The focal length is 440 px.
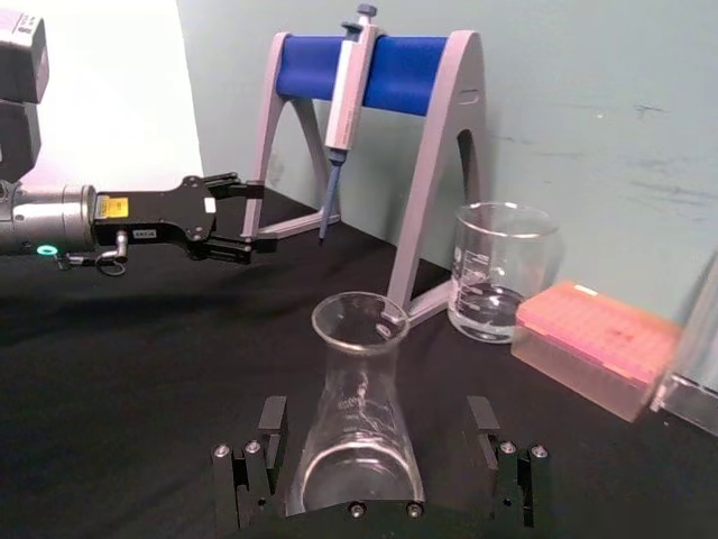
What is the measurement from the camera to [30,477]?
29.3 cm

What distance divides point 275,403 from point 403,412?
22.1 cm

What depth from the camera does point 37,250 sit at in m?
0.35

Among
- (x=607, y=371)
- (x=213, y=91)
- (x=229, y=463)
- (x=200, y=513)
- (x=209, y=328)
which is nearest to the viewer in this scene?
(x=229, y=463)

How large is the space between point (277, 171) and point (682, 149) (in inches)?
25.55

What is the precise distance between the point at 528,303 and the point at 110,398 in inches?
14.52

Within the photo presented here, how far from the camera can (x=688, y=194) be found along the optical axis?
35.7 cm

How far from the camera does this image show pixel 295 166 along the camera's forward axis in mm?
794

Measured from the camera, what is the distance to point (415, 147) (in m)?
0.57

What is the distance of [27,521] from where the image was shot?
0.27 metres

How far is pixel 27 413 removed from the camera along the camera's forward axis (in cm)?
34.3

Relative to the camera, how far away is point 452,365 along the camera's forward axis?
1.333 ft

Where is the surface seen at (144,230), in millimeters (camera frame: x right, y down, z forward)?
(-180, -33, 373)

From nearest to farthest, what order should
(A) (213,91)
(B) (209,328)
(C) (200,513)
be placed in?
(C) (200,513)
(B) (209,328)
(A) (213,91)

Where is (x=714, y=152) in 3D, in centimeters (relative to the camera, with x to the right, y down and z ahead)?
(27.5, -9.0, 33.6)

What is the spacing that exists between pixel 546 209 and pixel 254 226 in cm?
37.9

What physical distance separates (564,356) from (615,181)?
0.17 meters

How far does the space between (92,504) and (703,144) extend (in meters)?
0.51

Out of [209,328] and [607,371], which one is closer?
[607,371]

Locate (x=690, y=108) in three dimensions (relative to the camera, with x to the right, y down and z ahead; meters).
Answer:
(0.259, -0.125, 0.339)

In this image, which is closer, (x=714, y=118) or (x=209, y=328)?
(x=714, y=118)

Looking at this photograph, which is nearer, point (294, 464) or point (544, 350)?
point (294, 464)

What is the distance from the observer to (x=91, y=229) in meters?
0.35
